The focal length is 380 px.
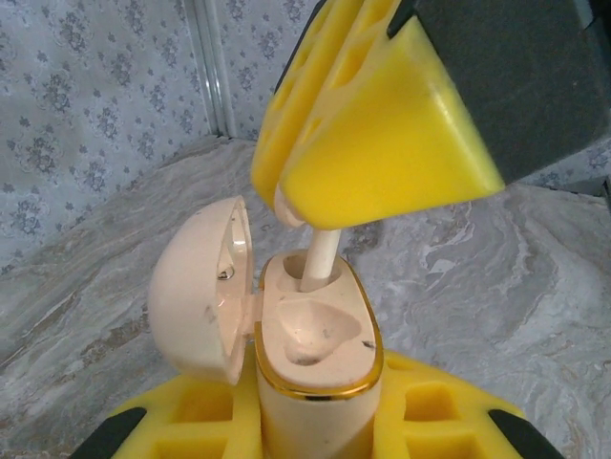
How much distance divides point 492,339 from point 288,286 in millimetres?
360

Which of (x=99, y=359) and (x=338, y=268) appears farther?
(x=99, y=359)

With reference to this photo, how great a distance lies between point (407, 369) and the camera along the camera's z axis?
0.07 m

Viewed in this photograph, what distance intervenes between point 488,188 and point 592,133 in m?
0.02

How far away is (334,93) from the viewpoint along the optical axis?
62 millimetres

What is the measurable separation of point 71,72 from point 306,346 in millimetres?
597

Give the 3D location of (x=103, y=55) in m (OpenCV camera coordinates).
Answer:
(-0.296, -0.257, 0.549)

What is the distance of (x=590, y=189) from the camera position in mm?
609

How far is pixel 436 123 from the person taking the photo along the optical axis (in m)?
0.06

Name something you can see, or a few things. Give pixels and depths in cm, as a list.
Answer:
- peach charging case [315,358]: 6.3 cm

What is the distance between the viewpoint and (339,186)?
0.06 m

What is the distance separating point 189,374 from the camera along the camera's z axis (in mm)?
62

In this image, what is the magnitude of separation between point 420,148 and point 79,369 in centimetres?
40.2

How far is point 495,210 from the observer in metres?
0.53

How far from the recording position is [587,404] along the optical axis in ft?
1.03

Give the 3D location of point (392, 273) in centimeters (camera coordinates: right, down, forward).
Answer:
(10.5, 5.1, 44.2)

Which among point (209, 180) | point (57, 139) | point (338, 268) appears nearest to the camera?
point (338, 268)

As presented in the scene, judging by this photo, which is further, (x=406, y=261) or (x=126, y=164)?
(x=126, y=164)
